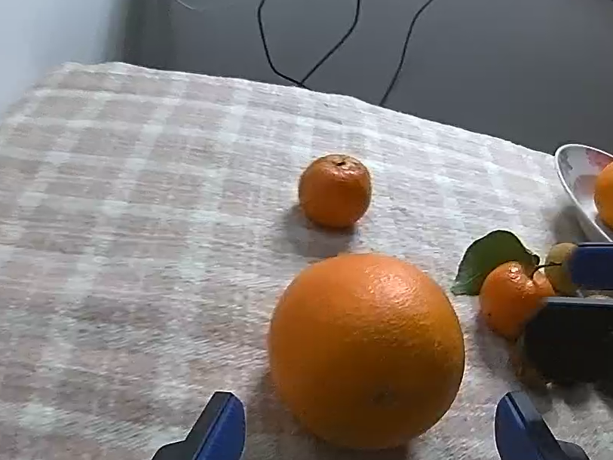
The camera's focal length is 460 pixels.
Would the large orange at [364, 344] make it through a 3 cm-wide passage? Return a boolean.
false
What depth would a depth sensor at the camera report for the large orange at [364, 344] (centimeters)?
12.5 cm
